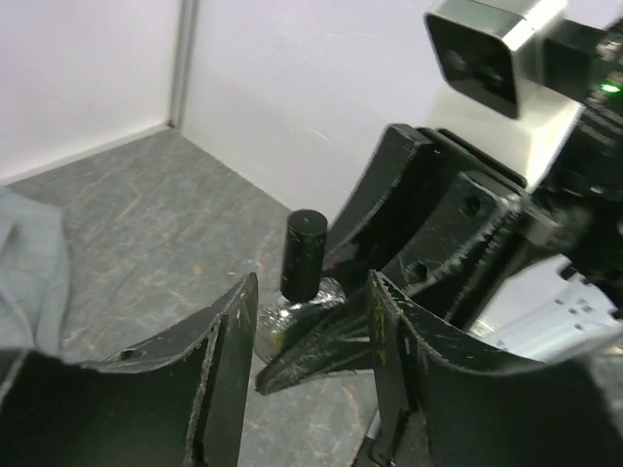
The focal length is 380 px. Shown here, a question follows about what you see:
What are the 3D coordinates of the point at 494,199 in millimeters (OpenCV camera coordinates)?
(61, -12, 131)

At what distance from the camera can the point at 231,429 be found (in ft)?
0.340

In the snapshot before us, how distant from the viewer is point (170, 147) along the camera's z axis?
848 mm

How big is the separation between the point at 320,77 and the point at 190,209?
35.5cm

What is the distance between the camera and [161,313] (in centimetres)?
57.1

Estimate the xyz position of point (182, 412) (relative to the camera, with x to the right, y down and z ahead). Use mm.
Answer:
(-24, 31, 67)

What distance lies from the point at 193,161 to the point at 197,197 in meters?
0.117

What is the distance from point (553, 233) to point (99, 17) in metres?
0.766

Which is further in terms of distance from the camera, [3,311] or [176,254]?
[176,254]

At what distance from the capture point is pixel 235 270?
0.676m

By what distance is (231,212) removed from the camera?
0.773 meters

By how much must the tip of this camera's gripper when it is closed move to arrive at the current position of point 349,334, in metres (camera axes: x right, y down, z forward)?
(0.015, 0.022, 0.007)

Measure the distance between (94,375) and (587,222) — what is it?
24.1 cm

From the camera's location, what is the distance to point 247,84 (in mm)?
799

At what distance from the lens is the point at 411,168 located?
6.37 inches

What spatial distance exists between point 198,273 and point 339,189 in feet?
1.134

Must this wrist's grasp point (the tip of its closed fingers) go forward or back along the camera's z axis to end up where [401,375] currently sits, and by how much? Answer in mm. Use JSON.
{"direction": "back", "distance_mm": 60}

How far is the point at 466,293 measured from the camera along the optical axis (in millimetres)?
154

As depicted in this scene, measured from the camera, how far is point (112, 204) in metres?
0.680

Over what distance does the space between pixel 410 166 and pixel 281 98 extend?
0.676 m

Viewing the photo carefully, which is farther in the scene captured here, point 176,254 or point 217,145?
point 217,145

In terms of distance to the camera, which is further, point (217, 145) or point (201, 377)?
point (217, 145)

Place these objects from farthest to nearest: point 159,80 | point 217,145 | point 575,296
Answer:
point 217,145, point 159,80, point 575,296

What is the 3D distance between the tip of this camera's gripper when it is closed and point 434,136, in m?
0.081

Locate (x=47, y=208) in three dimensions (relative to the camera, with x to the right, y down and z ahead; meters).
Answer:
(-0.401, -0.039, 0.561)

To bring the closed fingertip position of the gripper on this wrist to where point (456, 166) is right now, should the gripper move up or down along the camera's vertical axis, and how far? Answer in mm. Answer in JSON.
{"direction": "up", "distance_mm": 46}

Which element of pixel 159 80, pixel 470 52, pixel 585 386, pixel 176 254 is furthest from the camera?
pixel 159 80
